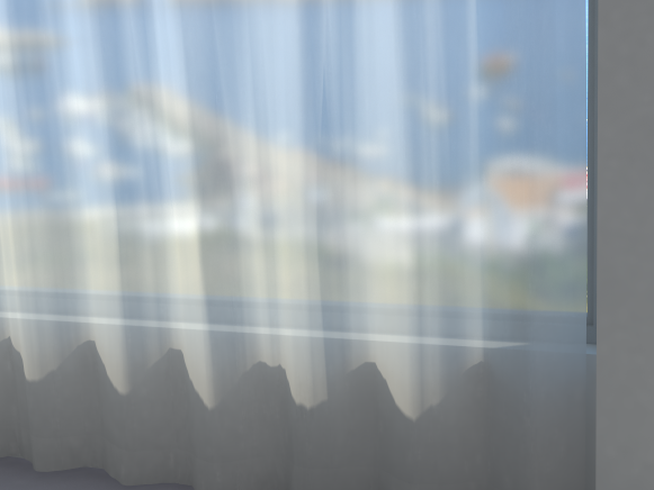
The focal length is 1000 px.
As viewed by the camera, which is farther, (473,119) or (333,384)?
(333,384)

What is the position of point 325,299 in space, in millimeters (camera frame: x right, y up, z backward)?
(-3, -152, -2762)

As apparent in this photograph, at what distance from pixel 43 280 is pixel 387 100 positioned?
130 cm

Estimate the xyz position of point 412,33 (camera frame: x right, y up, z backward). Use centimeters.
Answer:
(22, 53, -254)

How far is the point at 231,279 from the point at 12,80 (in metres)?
0.93

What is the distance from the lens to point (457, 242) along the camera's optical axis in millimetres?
2624

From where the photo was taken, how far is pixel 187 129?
112 inches

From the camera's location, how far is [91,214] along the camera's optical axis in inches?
122

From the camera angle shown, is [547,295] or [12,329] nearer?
[547,295]

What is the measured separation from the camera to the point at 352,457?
2.85 metres

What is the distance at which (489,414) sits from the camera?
2684 mm

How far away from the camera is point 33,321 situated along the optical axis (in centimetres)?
320

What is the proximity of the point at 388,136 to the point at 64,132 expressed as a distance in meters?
1.09

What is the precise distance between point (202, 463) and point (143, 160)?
3.05 feet

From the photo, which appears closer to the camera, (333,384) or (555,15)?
(555,15)

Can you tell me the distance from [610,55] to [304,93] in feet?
2.65

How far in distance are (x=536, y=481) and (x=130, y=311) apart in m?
1.31

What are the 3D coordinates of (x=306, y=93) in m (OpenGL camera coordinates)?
(-0.05, 0.40, -2.68)

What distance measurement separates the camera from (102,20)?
9.60 feet

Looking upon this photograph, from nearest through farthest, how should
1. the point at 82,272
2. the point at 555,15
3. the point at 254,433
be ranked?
1. the point at 555,15
2. the point at 254,433
3. the point at 82,272

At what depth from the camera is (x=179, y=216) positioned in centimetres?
295

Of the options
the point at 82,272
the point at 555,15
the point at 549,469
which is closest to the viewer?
the point at 555,15

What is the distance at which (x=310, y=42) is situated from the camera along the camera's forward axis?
2667 mm
